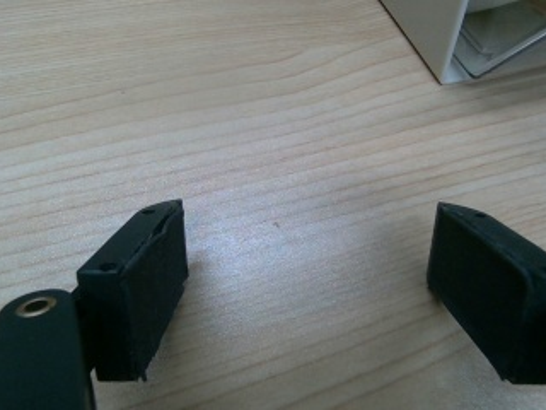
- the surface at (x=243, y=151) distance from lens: 12.8 centimeters
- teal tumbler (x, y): not in view
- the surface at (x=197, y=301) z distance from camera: 10.3 centimeters
